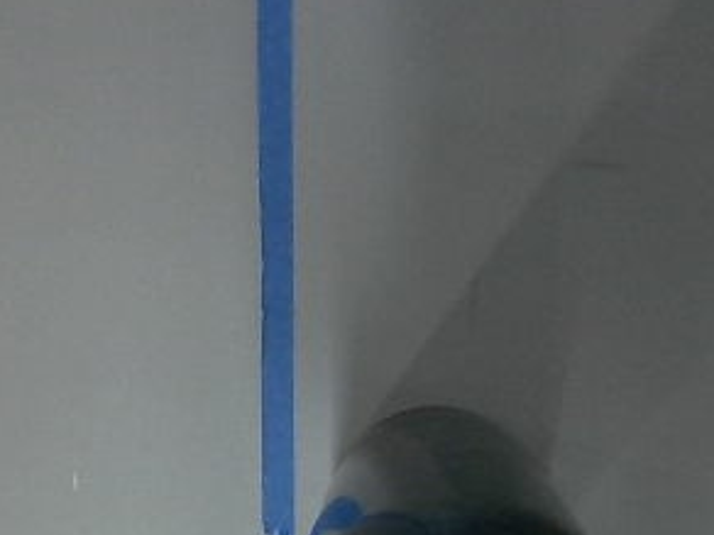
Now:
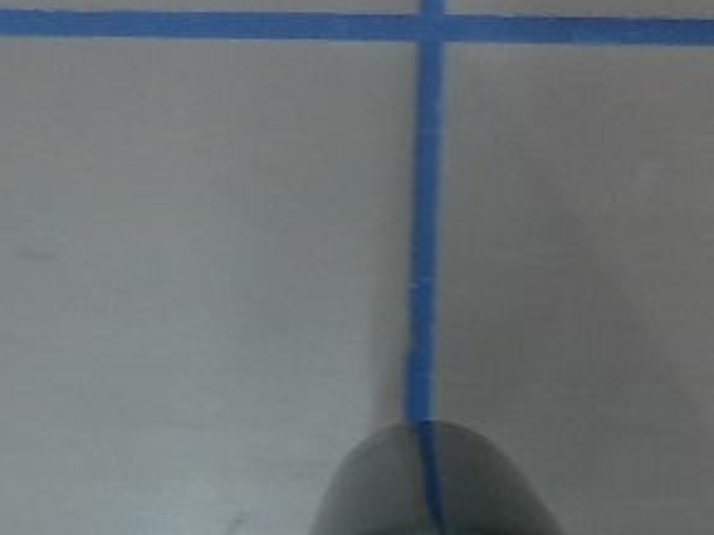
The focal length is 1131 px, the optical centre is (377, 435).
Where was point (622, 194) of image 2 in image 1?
out of view
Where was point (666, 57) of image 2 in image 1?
out of view
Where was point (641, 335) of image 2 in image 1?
out of view
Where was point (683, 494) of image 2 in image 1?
out of view
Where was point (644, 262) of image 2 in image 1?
out of view
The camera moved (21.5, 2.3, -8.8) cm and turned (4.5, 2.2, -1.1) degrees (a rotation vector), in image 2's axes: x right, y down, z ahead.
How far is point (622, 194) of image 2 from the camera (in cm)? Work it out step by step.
In image 1: out of view, so can't triangulate
Estimated depth ≈ 42.6 cm
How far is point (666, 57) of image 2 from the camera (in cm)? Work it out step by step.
In image 1: out of view, so can't triangulate
Estimated depth ≈ 42.1 cm
